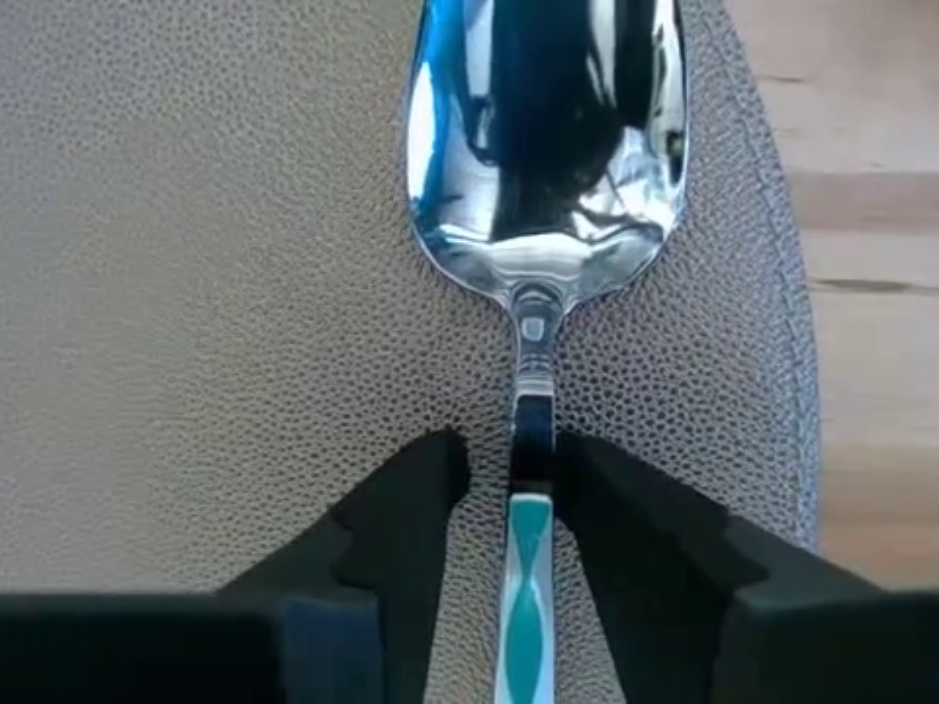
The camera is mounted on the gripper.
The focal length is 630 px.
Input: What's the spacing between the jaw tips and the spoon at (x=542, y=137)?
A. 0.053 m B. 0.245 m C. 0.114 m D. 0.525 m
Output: A
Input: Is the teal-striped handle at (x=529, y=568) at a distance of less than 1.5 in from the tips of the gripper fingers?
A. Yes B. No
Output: A
